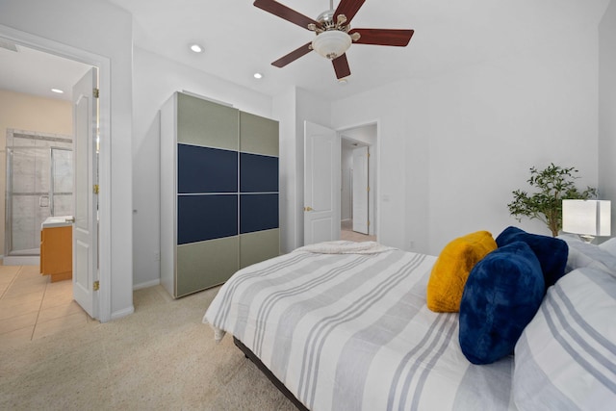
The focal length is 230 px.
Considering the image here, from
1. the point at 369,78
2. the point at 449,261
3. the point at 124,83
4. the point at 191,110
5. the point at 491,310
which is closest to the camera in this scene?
the point at 491,310

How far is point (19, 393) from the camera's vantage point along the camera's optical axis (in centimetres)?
137

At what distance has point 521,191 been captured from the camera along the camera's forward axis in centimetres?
286

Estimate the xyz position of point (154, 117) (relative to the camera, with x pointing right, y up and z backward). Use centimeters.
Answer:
(-186, 106, -284)

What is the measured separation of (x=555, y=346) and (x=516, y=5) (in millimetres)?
2893

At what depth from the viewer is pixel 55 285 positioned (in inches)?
112

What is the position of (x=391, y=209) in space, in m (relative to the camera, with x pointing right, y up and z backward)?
(1.29, -0.06, -3.62)

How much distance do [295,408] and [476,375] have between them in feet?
3.30

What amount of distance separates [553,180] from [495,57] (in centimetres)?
165

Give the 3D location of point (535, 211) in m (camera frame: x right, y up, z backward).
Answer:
(2.46, -0.06, -2.54)

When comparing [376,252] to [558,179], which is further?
[558,179]

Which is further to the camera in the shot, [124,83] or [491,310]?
[124,83]

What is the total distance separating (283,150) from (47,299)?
3.35 meters

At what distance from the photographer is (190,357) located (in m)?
1.67

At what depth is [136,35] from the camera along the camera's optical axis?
252 centimetres

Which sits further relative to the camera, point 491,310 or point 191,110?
point 191,110

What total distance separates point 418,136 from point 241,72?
270 centimetres

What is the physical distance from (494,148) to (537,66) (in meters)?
0.96

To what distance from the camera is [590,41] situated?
2418mm

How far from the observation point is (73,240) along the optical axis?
2.41 m

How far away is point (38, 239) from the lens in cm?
371

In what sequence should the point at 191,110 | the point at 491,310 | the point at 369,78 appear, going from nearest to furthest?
the point at 491,310
the point at 191,110
the point at 369,78

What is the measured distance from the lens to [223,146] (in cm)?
284
